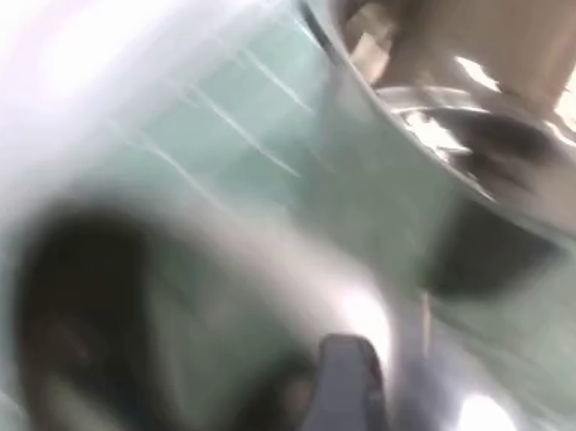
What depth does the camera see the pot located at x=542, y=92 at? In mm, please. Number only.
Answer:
517
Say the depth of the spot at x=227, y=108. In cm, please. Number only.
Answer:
53.2
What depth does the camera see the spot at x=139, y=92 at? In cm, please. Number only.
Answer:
52.6
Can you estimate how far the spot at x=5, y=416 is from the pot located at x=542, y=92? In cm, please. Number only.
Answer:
33.4
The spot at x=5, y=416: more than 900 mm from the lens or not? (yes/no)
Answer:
No.
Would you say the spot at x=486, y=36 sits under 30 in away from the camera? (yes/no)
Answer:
Yes.
